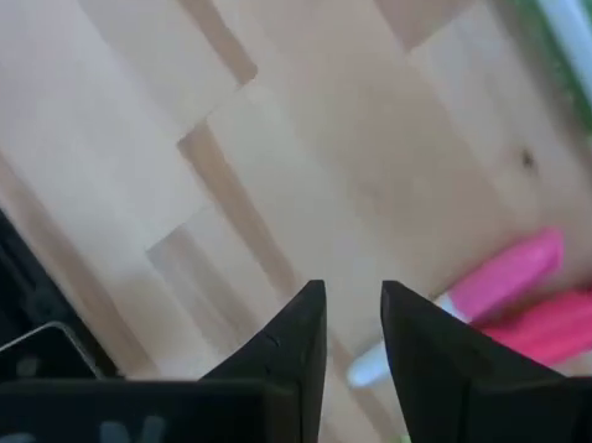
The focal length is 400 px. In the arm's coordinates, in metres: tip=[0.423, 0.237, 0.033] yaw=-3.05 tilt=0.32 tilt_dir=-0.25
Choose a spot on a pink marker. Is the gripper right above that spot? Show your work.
Pink marker: pixel (581, 319)
Where the gripper would land: (375, 251)
Error right in the picture ≈ 0.064 m
Error up in the picture ≈ -0.011 m
Picture right, in the arm's axes = (cos(yaw), sin(yaw)) = (cos(-3.05), sin(-3.05)) = (-0.996, -0.091)
Picture up, in the arm's axes = (-sin(yaw), cos(yaw)) = (0.091, -0.996)
Move = error right · picture right + error up · picture up = 0.064 · (-0.996, -0.091) + (-0.011) · (0.091, -0.996) = (-0.065, 0.005) m
Target = tip + move = (0.423, 0.237) + (-0.065, 0.005) = (0.358, 0.242) m
Distance to move = √((-0.065)² + 0.005²) = 0.065 m
Lined up (within 0.02 m)? 0.065 ≥ 0.02, so no
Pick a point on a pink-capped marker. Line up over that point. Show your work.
Pink-capped marker: pixel (493, 285)
Where the gripper would land: (375, 251)
Error right in the picture ≈ 0.040 m
Error up in the picture ≈ -0.006 m
Picture right, in the arm's axes = (cos(yaw), sin(yaw)) = (cos(-3.05), sin(-3.05)) = (-0.996, -0.091)
Picture up, in the arm's axes = (-sin(yaw), cos(yaw)) = (0.091, -0.996)
Move = error right · picture right + error up · picture up = 0.040 · (-0.996, -0.091) + (-0.006) · (0.091, -0.996) = (-0.040, 0.002) m
Target = tip + move = (0.423, 0.237) + (-0.040, 0.002) = (0.383, 0.239) m
Distance to move = √((-0.040)² + 0.002²) = 0.040 m
Lined up before the move (within 0.02 m)? 0.040 ≥ 0.02, so no
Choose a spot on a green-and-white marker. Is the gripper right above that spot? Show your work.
Green-and-white marker: pixel (583, 41)
Where the gripper would land: (375, 251)
Error right in the picture ≈ 0.052 m
Error up in the picture ≈ 0.065 m
Picture right, in the arm's axes = (cos(yaw), sin(yaw)) = (cos(-3.05), sin(-3.05)) = (-0.996, -0.091)
Picture up, in the arm's axes = (-sin(yaw), cos(yaw)) = (0.091, -0.996)
Move = error right · picture right + error up · picture up = 0.052 · (-0.996, -0.091) + 0.065 · (0.091, -0.996) = (-0.046, -0.069) m
Target = tip + move = (0.423, 0.237) + (-0.046, -0.069) = (0.377, 0.168) m
Distance to move = √((-0.046)² + (-0.069)²) = 0.083 m
Lined up (within 0.02 m)? 0.083 ≥ 0.02, so no
